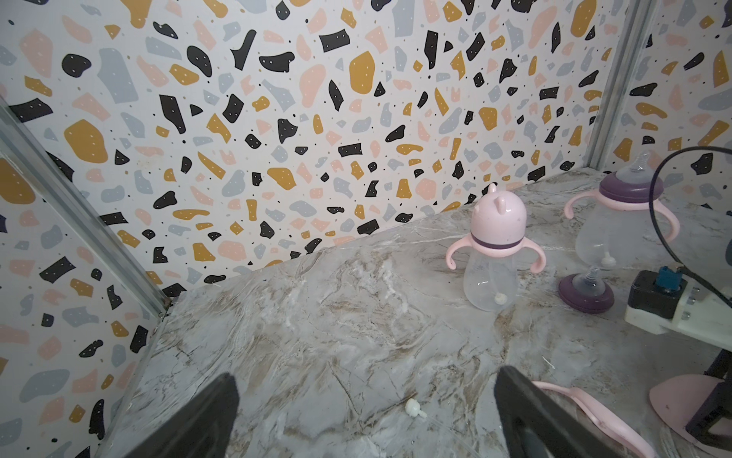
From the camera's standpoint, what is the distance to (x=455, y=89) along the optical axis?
562mm

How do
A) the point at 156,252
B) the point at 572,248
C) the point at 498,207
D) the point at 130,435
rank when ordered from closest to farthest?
the point at 498,207, the point at 130,435, the point at 572,248, the point at 156,252

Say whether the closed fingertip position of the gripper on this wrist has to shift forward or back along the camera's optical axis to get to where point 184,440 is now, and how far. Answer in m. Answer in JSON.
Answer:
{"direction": "back", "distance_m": 0.028}

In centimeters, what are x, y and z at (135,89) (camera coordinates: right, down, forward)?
(-37.7, -23.4, 42.4)

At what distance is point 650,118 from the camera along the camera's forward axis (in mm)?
608

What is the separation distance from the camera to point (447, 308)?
0.44 m

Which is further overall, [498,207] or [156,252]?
[156,252]

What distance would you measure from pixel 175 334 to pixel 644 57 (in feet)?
3.86

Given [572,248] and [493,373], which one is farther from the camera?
[572,248]

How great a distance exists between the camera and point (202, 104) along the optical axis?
1.504 ft

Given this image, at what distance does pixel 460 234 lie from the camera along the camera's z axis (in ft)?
1.93

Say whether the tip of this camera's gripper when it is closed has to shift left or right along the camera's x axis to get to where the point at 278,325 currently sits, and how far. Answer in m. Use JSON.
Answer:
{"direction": "left", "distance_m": 0.157}

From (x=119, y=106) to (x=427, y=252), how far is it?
61.7 cm

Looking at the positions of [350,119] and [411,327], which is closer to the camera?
[411,327]

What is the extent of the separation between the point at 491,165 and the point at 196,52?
68.0cm

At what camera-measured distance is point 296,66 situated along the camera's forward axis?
47.1 centimetres

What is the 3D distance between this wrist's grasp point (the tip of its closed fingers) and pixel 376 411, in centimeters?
29.4

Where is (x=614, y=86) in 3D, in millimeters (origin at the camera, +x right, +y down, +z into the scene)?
(631, -357, 637)

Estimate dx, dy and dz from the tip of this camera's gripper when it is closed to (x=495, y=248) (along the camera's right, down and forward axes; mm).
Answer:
(179, -38, 248)

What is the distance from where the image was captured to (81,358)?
1.410 feet

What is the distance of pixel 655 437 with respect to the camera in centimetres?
27.3

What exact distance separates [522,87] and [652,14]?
28.6cm

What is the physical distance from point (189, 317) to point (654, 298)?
719 millimetres

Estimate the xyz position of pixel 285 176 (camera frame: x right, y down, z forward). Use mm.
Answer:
(-168, -128, 561)

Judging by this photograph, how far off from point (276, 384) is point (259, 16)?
0.56m

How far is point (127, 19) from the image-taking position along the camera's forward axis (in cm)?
38.4

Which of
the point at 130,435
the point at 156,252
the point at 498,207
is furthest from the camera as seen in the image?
the point at 156,252
